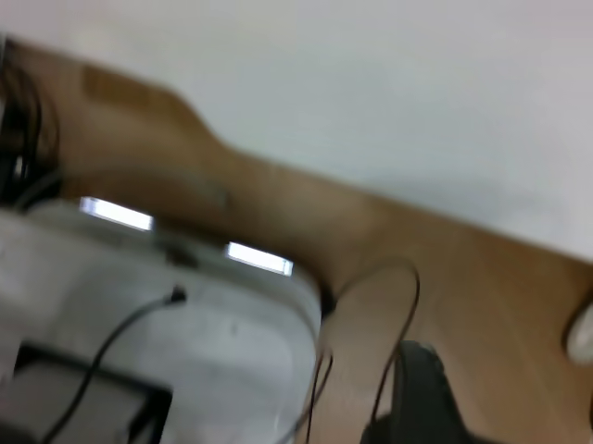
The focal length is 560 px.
**Question:** Give me the range from the camera to pixel x=49, y=20. Reply in plain English.
**Answer:** About 396 mm from the camera.

**Question:** Could you figure out which of pixel x=574, y=397 and pixel x=23, y=289 is farther away? Reply in plain English.
**Answer:** The more distant is pixel x=574, y=397.

**Question:** What's the depth of pixel x=60, y=258 in this frame? Reply in plain English.
**Answer:** Its depth is about 513 mm.

**Question:** Distance of pixel x=224, y=18 from camera < 520 mm? Yes or no?
**Answer:** Yes

**Question:** Estimate the distance between the camera and pixel x=179, y=327. Reply in plain English.
**Answer:** Maybe 517 mm.

**Question:** Any idea how far pixel x=60, y=258 is from pixel x=574, y=397? Reply in plain English.
**Answer:** Somewhere around 568 mm.

